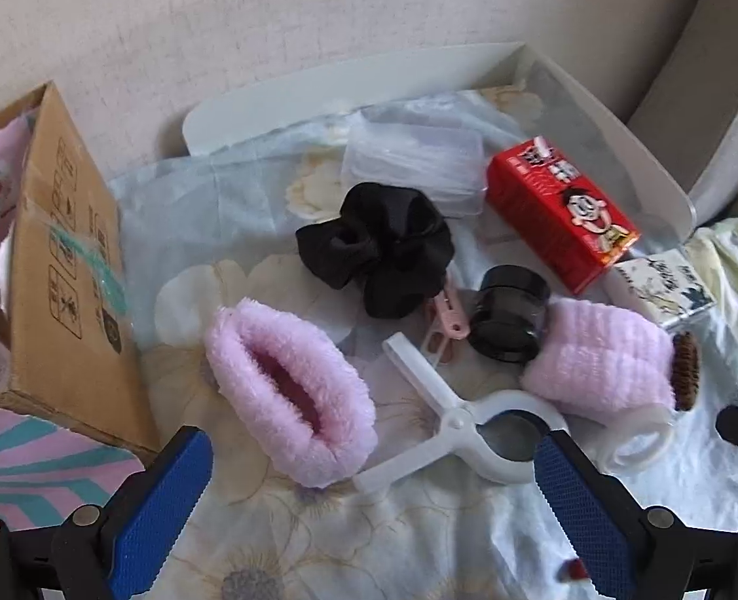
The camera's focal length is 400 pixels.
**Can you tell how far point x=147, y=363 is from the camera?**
Around 0.196 m

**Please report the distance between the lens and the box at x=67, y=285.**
Around 0.126 m

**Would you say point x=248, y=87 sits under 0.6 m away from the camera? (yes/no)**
Yes

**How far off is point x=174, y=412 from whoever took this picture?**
Around 0.185 m

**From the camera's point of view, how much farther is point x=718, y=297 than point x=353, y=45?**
Around 0.111 m

